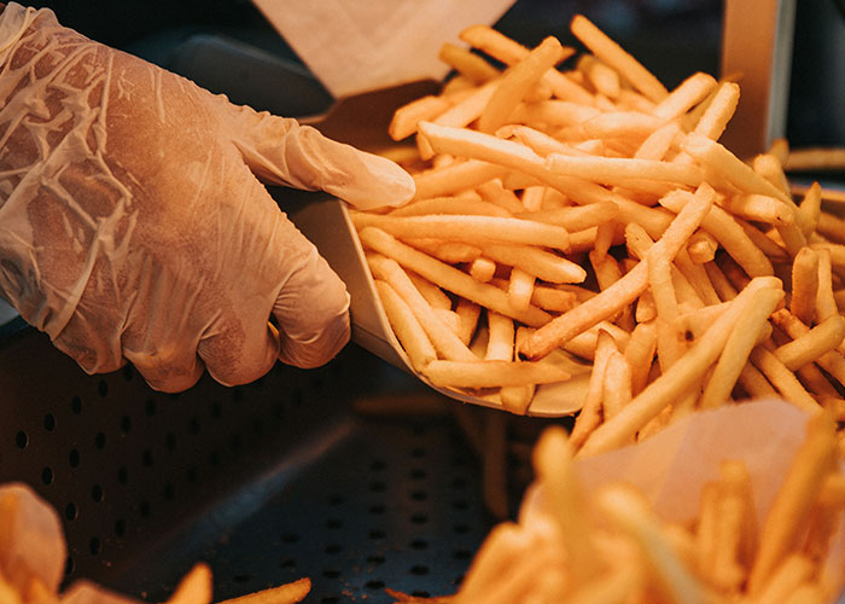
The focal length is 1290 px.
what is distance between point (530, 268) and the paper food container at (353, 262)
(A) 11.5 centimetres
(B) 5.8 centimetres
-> (B) 5.8 centimetres
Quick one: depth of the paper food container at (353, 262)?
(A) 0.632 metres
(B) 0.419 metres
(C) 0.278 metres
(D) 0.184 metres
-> (B) 0.419 metres
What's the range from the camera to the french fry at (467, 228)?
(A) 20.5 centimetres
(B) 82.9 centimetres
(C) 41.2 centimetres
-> (C) 41.2 centimetres
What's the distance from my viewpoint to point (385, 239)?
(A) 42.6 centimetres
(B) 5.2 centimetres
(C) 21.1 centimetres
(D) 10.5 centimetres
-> (A) 42.6 centimetres
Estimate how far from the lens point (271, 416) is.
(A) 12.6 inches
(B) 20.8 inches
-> (B) 20.8 inches
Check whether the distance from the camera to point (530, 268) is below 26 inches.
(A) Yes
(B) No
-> (A) Yes
